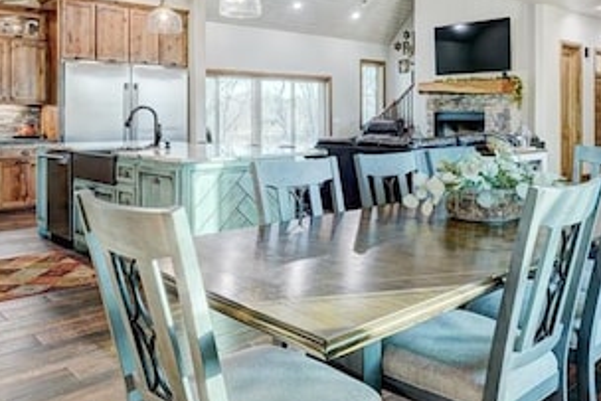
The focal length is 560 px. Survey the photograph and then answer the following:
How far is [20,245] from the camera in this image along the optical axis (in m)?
5.31

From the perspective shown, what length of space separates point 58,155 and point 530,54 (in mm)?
6225

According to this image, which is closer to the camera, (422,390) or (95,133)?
(422,390)

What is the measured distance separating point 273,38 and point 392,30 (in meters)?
2.69

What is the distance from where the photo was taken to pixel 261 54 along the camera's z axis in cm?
975

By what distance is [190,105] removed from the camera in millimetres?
7942

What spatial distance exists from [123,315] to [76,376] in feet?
5.27

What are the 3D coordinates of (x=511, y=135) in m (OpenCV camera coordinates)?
(2.89, -0.90, 7.38)

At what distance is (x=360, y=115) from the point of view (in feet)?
37.0

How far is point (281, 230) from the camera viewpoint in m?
2.10

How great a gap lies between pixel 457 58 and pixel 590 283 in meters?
6.84

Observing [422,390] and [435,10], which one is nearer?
[422,390]

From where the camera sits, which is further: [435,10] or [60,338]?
[435,10]

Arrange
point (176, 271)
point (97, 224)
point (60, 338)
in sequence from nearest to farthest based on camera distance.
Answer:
point (176, 271), point (97, 224), point (60, 338)

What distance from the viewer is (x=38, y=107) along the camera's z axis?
7.51m

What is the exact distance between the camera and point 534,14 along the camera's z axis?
7.63 meters

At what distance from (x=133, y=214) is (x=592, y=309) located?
143cm

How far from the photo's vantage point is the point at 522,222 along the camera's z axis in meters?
1.32

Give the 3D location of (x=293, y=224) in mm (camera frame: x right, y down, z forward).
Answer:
(-16, 79, 2200)

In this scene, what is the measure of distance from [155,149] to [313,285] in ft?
11.9

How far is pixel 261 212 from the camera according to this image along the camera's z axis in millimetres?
2296

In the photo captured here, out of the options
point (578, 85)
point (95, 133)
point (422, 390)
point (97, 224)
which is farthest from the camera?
point (578, 85)

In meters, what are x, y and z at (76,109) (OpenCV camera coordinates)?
(-2.66, -1.14, 7.04)
